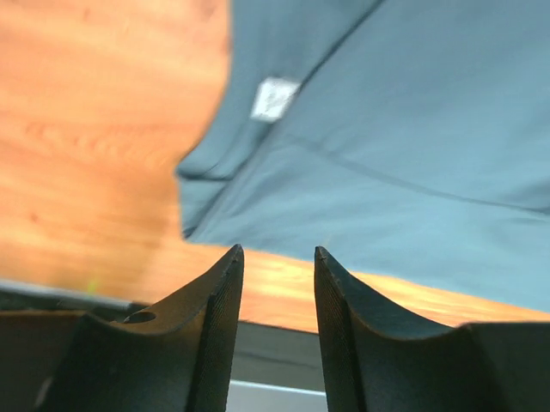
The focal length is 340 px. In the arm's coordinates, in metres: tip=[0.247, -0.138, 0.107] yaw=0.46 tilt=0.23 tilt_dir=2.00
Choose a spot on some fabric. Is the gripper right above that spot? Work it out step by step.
Fabric: at (404, 162)
Spot straight below the gripper: (278, 151)
Offset right in the picture ≈ 0.089 m
Offset up in the picture ≈ -0.007 m
Picture right, in the arm's axes = (cos(yaw), sin(yaw)) = (cos(0.46), sin(0.46)) = (0.896, 0.444)
Picture up, in the arm's axes = (-sin(yaw), cos(yaw)) = (-0.444, 0.896)
Move = offset right × picture right + offset up × picture up = 0.089 × (0.896, 0.444) + (-0.007) × (-0.444, 0.896) = (0.083, 0.033) m
Goal = tip + move = (0.247, -0.138) + (0.083, 0.033) = (0.330, -0.105) m
Length of the move = √(0.083² + 0.033²) = 0.089 m
Lined up (within 0.02 m)? 0.089 ≥ 0.02, so no
